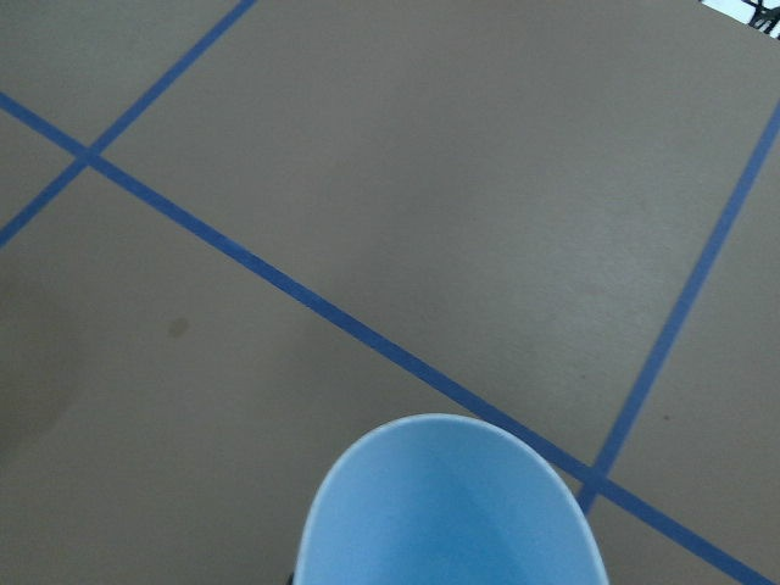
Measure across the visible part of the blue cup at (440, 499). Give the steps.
True size ≈ 6.7 cm
Edge pixels: (315, 499), (574, 499)
Size in pixels = 574 - 315 = 259 px
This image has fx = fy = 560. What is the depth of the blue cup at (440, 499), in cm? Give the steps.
Depth = focal length × true size / size in pixels = 560 × 6.7 / 259 = 14.5 cm
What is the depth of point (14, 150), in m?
0.387
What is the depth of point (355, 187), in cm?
38.9
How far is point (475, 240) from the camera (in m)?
0.377
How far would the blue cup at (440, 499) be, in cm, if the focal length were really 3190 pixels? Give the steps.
Depth = focal length × true size / size in pixels = 3190 × 6.7 / 259 = 82.5 cm
